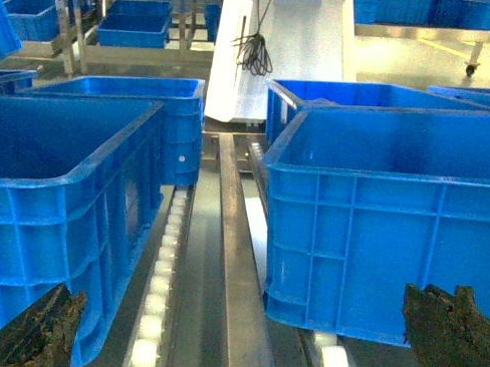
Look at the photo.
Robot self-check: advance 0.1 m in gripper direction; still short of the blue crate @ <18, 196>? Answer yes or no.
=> Yes.
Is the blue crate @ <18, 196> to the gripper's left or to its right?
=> Left.
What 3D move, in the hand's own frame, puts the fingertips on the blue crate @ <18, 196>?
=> Left by 0.134 m, then down by 0.055 m, then forward by 0.155 m.
